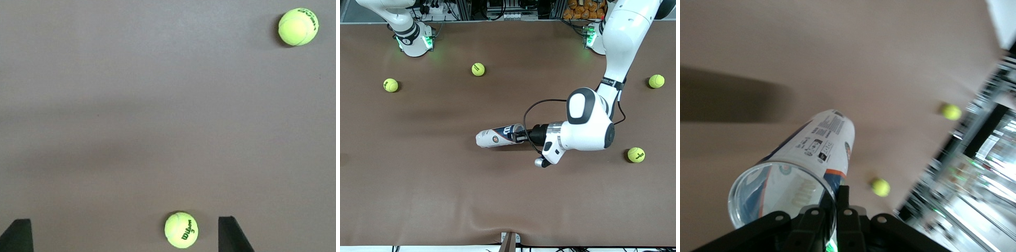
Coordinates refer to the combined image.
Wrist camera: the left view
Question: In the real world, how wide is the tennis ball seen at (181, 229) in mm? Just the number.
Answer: 69

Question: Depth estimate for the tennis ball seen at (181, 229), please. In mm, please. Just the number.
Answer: 617

